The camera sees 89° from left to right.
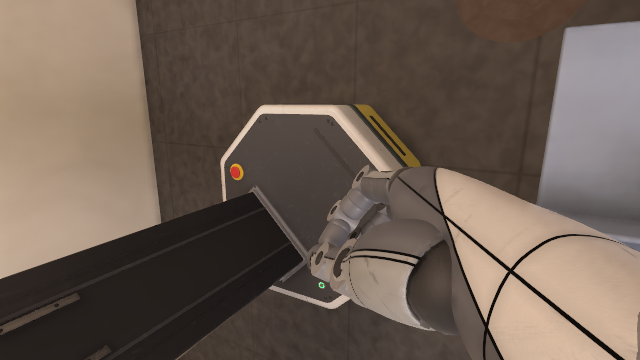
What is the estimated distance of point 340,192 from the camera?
0.773 meters

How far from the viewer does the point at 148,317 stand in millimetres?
524

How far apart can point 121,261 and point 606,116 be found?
641 mm

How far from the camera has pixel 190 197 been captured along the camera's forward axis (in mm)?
1439

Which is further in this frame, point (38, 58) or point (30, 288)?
point (38, 58)

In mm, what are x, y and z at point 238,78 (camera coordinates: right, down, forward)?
(-295, -367, 1177)

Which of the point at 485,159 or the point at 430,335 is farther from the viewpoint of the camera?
the point at 430,335

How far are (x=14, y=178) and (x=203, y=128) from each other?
2.055 ft

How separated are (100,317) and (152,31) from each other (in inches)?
49.00

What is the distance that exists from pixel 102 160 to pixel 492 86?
1410 millimetres

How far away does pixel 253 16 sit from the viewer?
1.093 meters

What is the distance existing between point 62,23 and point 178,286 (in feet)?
3.736

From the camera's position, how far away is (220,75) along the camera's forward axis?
1.215 m

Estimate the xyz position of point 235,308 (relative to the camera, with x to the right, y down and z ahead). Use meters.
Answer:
(-0.164, 0.250, 0.632)

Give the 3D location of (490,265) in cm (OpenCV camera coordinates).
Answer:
(3.5, 1.7, 6.6)

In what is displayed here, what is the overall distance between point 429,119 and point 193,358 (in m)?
1.652

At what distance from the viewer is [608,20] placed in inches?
26.60

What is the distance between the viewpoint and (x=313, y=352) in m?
1.266

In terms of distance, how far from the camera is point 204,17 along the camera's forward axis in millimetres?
1197

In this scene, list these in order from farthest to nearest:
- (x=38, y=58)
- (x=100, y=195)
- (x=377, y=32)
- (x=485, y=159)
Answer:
(x=100, y=195) → (x=38, y=58) → (x=377, y=32) → (x=485, y=159)

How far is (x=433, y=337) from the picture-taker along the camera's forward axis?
3.308ft

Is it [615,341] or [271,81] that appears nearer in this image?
[615,341]

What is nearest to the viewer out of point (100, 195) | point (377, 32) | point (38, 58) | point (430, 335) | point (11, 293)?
point (11, 293)
